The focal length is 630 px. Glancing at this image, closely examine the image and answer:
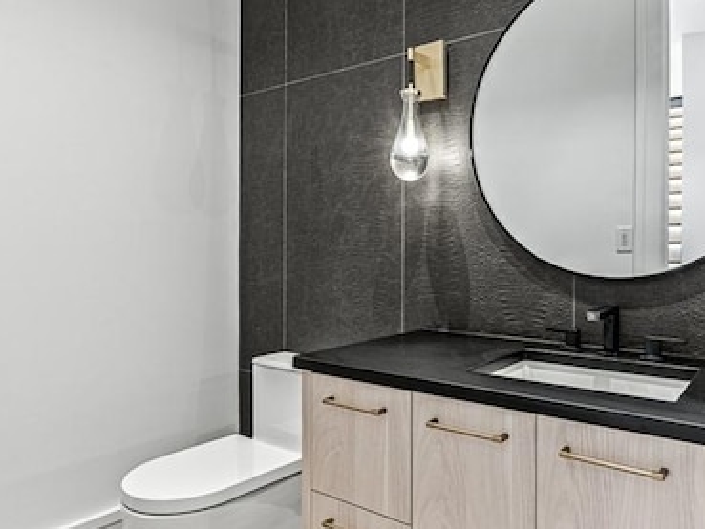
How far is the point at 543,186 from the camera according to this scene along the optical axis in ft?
5.67

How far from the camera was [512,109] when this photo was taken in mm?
1790

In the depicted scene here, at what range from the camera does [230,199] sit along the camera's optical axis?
8.78 feet

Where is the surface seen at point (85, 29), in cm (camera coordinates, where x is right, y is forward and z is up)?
(-89, 221, 79)

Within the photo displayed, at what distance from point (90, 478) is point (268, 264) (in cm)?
97

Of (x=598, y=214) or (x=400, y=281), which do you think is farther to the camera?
(x=400, y=281)

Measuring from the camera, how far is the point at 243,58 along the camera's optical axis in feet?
8.76

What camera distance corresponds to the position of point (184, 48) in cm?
250

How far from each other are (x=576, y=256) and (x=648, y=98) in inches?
17.6

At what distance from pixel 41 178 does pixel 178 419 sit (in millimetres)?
1009

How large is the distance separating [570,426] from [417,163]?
3.10ft

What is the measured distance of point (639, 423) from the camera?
102 centimetres

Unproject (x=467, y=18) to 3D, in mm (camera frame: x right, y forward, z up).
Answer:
(353, 1882, 753)

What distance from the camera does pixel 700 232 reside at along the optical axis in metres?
1.44

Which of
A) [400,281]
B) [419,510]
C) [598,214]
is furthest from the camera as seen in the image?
[400,281]

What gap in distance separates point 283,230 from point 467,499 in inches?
57.4

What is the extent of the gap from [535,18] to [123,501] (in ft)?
5.89

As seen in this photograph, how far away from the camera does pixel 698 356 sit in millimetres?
1456

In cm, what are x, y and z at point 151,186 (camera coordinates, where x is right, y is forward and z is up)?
(-73, 241, 29)

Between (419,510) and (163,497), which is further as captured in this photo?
(163,497)

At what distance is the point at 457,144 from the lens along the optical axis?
6.32 feet

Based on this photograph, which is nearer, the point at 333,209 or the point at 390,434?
the point at 390,434

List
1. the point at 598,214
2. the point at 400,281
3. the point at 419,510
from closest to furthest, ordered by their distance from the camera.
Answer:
the point at 419,510, the point at 598,214, the point at 400,281
